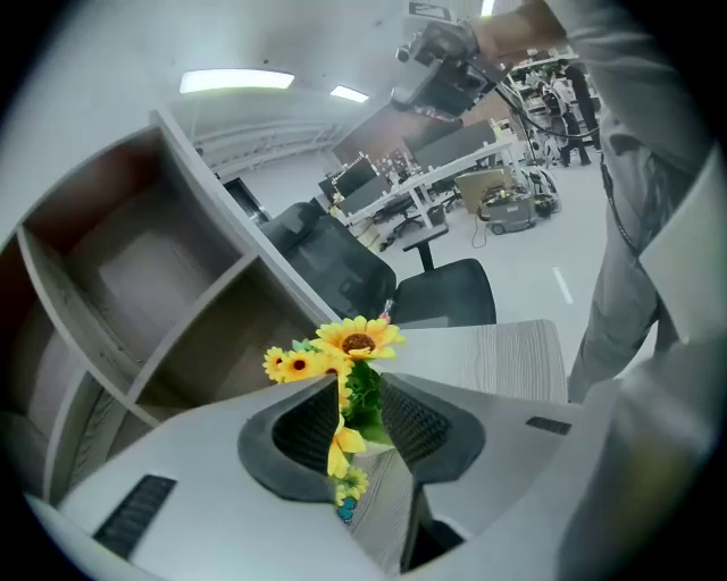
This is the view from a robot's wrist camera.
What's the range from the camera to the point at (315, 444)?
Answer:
about 7.5 centimeters
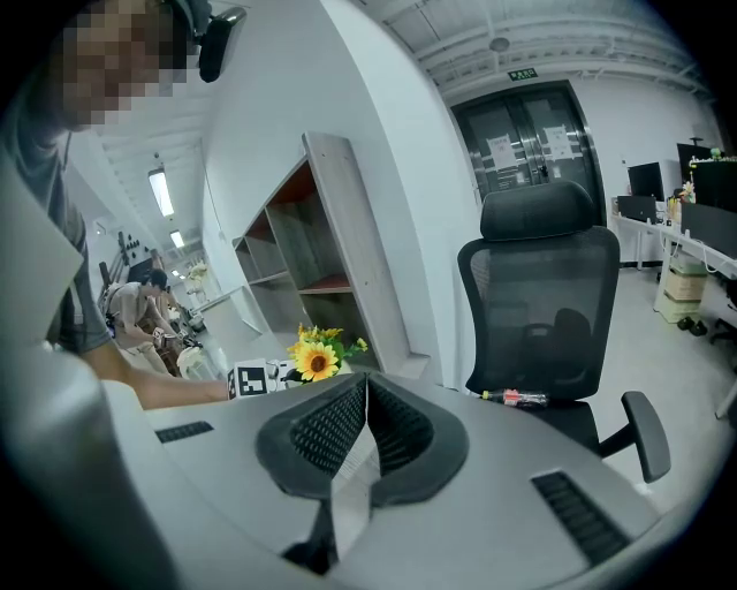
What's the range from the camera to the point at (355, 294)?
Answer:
about 30.0 centimeters
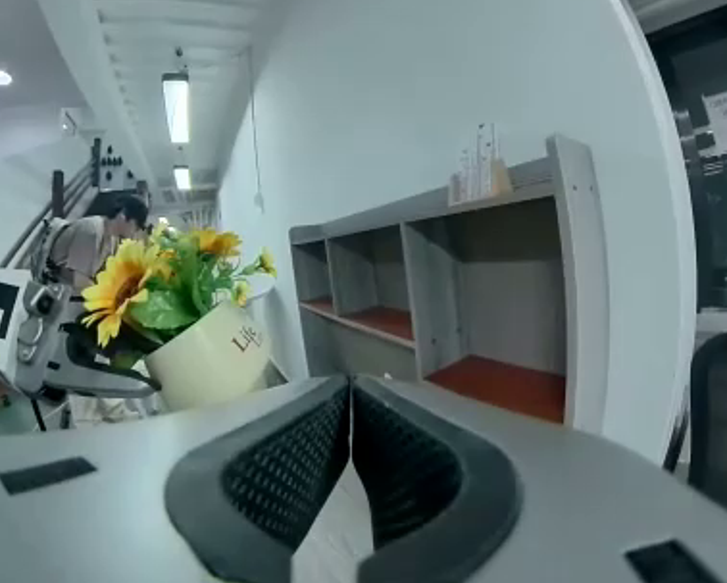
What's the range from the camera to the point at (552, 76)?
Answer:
about 25.4 centimeters
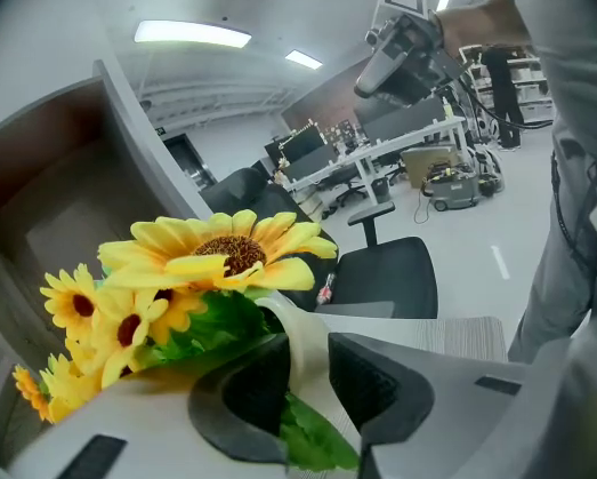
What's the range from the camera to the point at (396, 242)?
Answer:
about 67.1 centimeters
